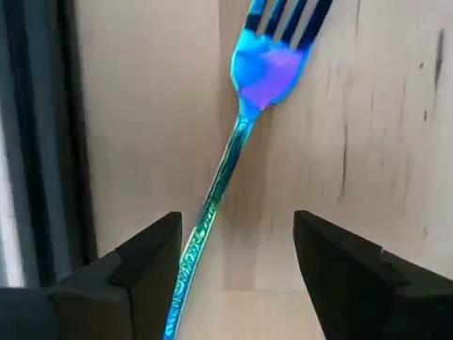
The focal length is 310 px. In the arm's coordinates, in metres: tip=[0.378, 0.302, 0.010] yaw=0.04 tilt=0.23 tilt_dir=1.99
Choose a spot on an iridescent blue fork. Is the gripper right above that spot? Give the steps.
Iridescent blue fork: pixel (229, 161)
Going straight down, the gripper lands at: (241, 220)
Offset right in the picture ≈ -0.004 m
Offset up in the picture ≈ 0.022 m
Picture right, in the arm's axes = (cos(yaw), sin(yaw)) = (cos(0.04), sin(0.04)) = (0.999, 0.040)
Picture up, in the arm's axes = (-sin(yaw), cos(yaw)) = (-0.040, 0.999)
Move = offset right × picture right + offset up × picture up = -0.004 × (0.999, 0.040) + 0.022 × (-0.040, 0.999) = (-0.005, 0.022) m
Goal = tip + move = (0.378, 0.302) + (-0.005, 0.022) = (0.373, 0.324) m
Distance to move = √((-0.005)² + 0.022²) = 0.023 m
Lined up (within 0.02 m)? 0.023 ≥ 0.02, so no
